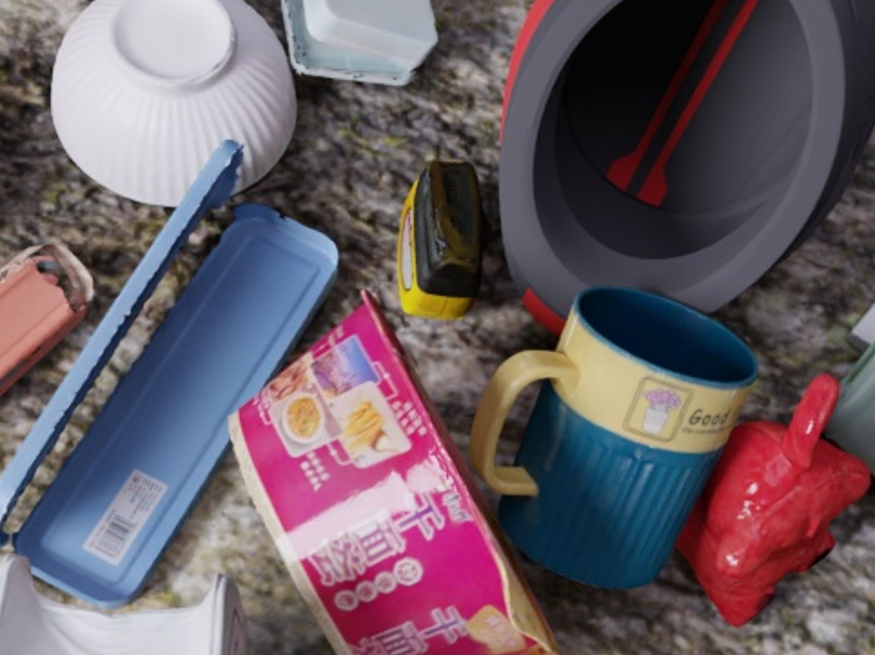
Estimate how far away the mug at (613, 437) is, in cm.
70.3
